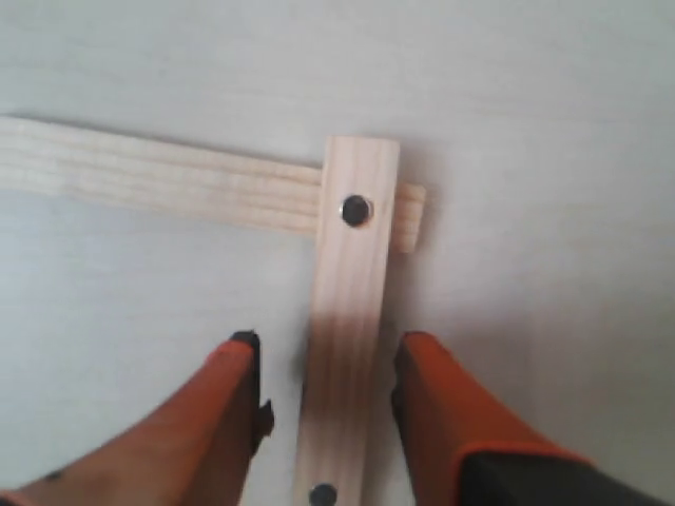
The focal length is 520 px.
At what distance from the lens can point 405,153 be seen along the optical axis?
135mm

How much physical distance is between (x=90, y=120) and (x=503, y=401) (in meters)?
0.129

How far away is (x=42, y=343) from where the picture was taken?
13.0 centimetres

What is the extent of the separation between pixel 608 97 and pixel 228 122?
9.9 cm

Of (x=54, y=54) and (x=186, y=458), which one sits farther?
(x=54, y=54)

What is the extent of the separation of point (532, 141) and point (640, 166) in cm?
3.0

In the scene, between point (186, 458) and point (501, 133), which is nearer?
point (186, 458)

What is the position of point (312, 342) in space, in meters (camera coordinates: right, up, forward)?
(-0.006, -0.026, 0.122)

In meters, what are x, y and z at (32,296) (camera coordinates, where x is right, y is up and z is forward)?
(-0.075, -0.016, 0.129)

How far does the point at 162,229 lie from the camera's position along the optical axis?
130 millimetres

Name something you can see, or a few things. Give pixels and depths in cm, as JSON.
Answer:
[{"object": "plain stick", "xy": [159, 180], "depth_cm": 12.1}, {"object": "holed wooden stick", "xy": [353, 307], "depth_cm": 12.3}]

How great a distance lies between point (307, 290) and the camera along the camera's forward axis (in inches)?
5.20

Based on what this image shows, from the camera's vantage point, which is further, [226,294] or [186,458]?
[226,294]

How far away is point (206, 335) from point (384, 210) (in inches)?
2.20

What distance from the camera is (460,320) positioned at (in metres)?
0.139

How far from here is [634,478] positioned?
0.476ft

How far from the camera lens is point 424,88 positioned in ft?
0.441

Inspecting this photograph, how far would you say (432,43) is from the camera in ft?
0.440
